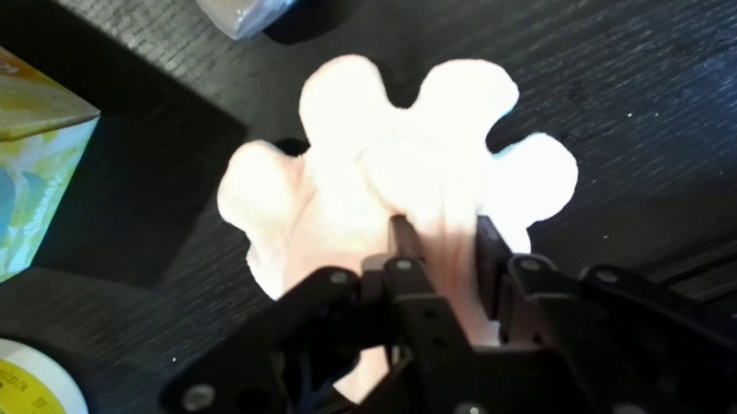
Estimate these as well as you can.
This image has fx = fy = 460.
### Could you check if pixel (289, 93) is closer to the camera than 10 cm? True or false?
false

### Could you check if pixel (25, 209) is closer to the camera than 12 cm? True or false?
false

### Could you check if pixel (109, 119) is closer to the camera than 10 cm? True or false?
false

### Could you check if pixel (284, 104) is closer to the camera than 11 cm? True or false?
false

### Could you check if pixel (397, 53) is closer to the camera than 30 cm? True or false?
true

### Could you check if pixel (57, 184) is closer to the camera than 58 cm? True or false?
true

